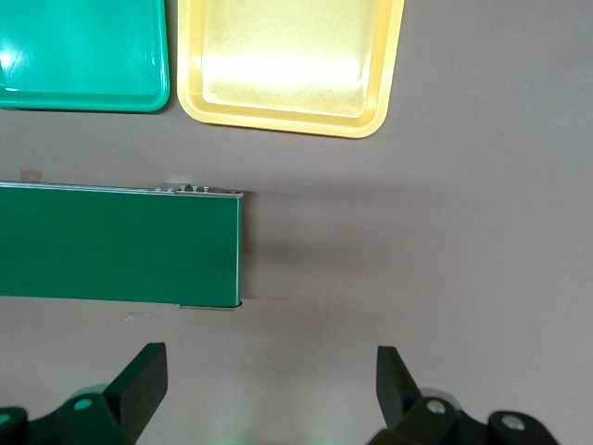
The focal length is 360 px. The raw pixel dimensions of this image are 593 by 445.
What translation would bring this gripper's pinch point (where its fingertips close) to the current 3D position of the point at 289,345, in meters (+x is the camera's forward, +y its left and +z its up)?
(0.415, 0.004, -0.136)

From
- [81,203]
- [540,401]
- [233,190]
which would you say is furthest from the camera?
[540,401]

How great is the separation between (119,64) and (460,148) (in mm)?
467

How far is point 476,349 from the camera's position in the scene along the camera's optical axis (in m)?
0.582

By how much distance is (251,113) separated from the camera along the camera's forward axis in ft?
1.511

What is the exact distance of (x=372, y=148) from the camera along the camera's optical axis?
493 mm

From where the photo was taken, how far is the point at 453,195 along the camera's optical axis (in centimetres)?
51.1

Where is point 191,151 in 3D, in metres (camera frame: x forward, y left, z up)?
(0.493, 0.148, 0.100)

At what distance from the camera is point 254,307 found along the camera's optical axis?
1.836ft

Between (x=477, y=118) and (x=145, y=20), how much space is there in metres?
0.449

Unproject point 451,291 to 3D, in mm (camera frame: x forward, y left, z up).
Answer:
(553, -237, -104)

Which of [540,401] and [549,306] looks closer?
[549,306]

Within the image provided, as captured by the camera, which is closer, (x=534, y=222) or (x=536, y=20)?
(x=536, y=20)

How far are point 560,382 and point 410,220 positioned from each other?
39.8 cm

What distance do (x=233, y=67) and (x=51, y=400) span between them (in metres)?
0.625

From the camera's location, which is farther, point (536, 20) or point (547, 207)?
point (547, 207)

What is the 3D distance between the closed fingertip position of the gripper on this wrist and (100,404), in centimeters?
7.6

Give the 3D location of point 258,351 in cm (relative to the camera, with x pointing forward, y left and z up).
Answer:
(58.2, 6.5, -20.8)

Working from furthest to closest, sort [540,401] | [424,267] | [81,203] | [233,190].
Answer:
1. [540,401]
2. [424,267]
3. [233,190]
4. [81,203]

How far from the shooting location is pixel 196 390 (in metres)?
0.603

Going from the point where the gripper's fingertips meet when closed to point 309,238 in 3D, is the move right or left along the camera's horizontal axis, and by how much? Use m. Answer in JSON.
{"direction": "right", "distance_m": 0.026}

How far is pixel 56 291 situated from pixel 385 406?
490 mm

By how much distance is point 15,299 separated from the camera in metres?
0.555

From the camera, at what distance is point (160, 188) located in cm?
45.0

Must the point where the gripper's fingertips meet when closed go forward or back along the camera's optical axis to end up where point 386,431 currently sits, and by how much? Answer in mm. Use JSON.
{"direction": "back", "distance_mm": 76}

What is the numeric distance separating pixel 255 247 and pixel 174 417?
13.71 inches

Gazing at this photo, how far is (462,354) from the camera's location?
58.5 centimetres
